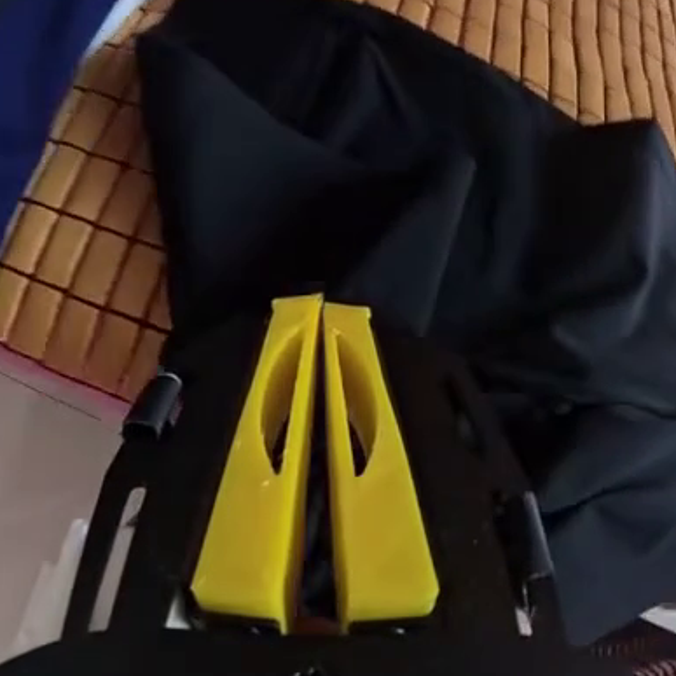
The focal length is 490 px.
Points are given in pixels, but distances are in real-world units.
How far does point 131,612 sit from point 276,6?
0.35m

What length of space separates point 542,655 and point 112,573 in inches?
2.37

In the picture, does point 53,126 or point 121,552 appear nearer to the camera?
point 121,552

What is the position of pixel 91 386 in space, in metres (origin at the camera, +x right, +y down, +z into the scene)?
(-0.144, 0.030, 0.267)

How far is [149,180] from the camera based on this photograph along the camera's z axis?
290mm

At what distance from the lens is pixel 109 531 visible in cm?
6.9

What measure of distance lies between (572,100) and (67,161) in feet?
1.29

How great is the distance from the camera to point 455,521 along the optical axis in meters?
0.07

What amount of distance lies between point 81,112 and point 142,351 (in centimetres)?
17.8

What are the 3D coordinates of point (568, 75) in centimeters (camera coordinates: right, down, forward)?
(20.2, -22.3, 36.0)

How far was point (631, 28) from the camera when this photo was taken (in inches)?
15.62

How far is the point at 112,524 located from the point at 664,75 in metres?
0.58

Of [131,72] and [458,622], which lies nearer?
[458,622]

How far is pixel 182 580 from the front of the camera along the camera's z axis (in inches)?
2.52

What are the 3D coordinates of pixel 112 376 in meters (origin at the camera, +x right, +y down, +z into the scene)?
(-0.130, 0.024, 0.267)

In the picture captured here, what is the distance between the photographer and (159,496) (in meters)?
0.07

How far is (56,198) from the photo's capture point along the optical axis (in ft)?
0.92

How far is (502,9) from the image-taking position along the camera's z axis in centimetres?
36.6

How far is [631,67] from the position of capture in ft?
1.25

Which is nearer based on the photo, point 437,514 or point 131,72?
point 437,514

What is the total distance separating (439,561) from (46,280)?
28.8cm
